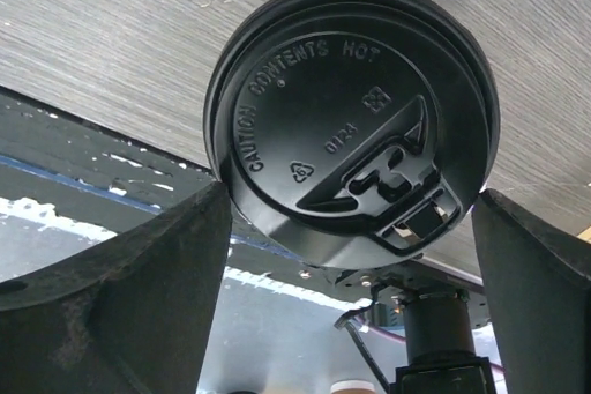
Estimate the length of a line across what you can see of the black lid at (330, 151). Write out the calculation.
Physical size ≈ 8.1 cm
Edges: (274, 238), (429, 2)
Size in pixels = √((429 - 274)² + (238 - 2)²) = 282 px
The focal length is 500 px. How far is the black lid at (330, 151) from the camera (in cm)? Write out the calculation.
Depth = focal length × physical size / size in pixels = 500 × 8.1 / 282 = 14.4 cm
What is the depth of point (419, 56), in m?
0.127
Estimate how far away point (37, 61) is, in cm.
26.2
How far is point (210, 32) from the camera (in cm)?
25.3
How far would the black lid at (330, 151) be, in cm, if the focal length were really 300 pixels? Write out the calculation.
Depth = focal length × physical size / size in pixels = 300 × 8.1 / 282 = 8.6 cm
